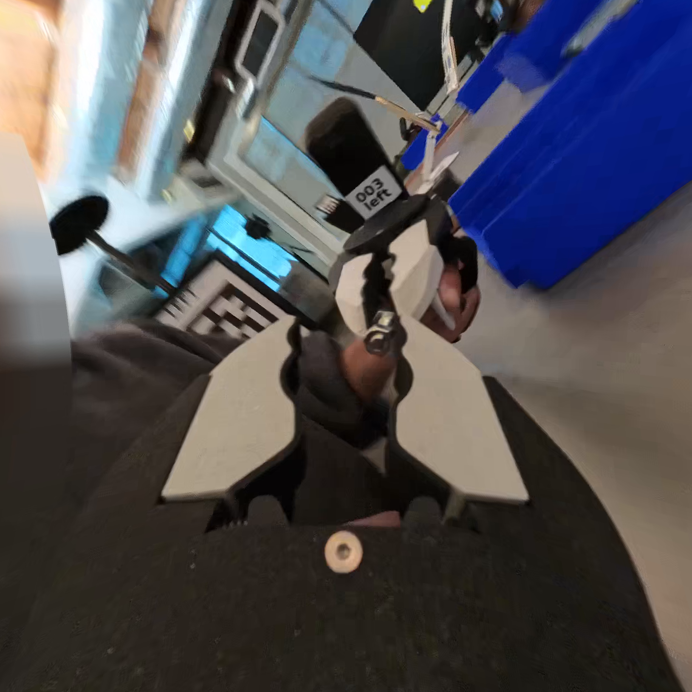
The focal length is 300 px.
1. What is the true 3D distance from the point at [502, 179] to the point at [403, 125]?
[A] 204.3 centimetres
[B] 293.1 centimetres
[C] 420.5 centimetres
B
2. What is the true 3D distance from the point at [652, 95] to the point at [677, 284]?
[A] 24.5 centimetres
[B] 14.1 centimetres
B
3. What is the true 3D distance from the point at [545, 116] to the point at [632, 454]?
[A] 86.7 centimetres
[B] 61.0 centimetres
[C] 42.9 centimetres
[D] 30.1 centimetres
C
